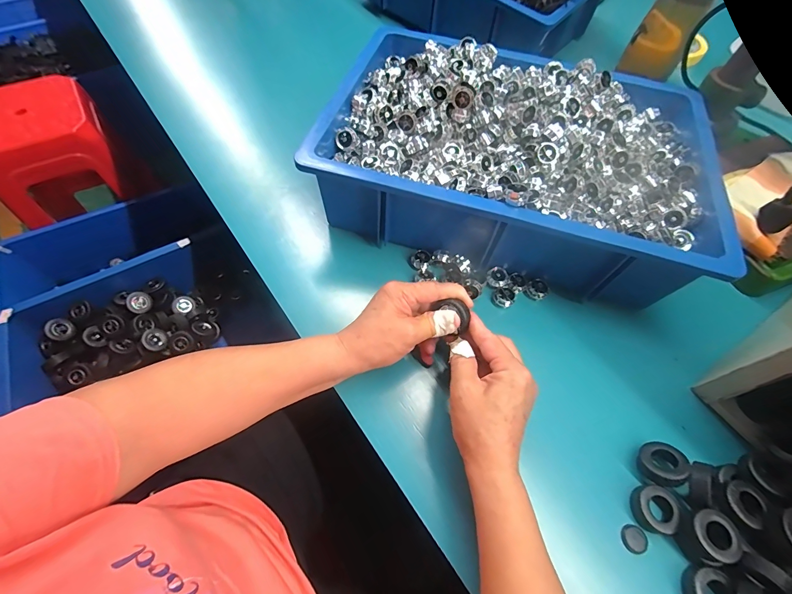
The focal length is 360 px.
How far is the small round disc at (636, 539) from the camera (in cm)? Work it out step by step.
Edges: (634, 524), (634, 554)
True size ≈ 2.5 cm
Size in the image = 554 - 524 = 30 px
Depth = focal length * true size / size in the image = 360 * 2.5 / 30 = 30.0 cm
